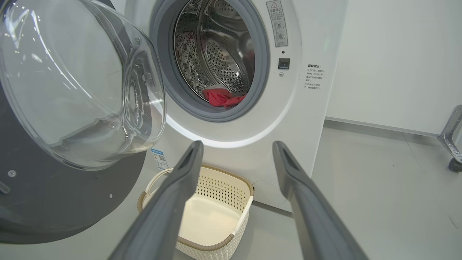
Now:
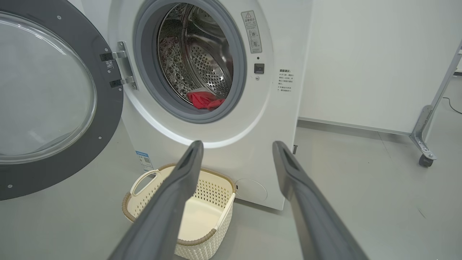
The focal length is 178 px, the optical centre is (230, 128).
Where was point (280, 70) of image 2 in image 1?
[308, 66]
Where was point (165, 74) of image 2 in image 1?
[180, 70]
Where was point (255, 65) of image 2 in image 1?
[280, 59]
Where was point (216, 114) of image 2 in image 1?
[234, 112]
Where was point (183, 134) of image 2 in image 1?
[199, 132]
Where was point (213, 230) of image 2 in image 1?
[231, 235]
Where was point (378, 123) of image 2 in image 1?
[405, 123]
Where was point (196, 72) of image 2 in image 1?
[211, 68]
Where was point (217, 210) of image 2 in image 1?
[235, 213]
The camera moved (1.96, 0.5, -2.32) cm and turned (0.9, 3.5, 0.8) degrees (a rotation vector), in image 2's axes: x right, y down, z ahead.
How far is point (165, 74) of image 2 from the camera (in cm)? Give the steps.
Match in image 1: (180, 70)
Lens distortion: small
Without the rotation = (180, 70) rotated by (-0.9, -3.5, -0.8) degrees = (168, 73)
Disparity in x = 168 - 165 = 3 px, too small to triangulate
Depth by eye ≈ 55.5 cm
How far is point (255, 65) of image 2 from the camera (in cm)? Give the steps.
Match in image 1: (280, 59)
Lens distortion: small
Without the rotation = (280, 59) rotated by (-0.9, -3.5, -0.8) degrees = (267, 63)
Disparity in x = 267 - 255 = 12 px
Pixels from centre = 267 - 230 = 37 px
Depth = (focal length * move right - pixels from centre * move ahead) / disparity = (178 * 1.96 - 37 * (-2.32)) / 12 = (348.88 - (-85.84)) / 12 = 434.72 / 12 = 36.2 cm
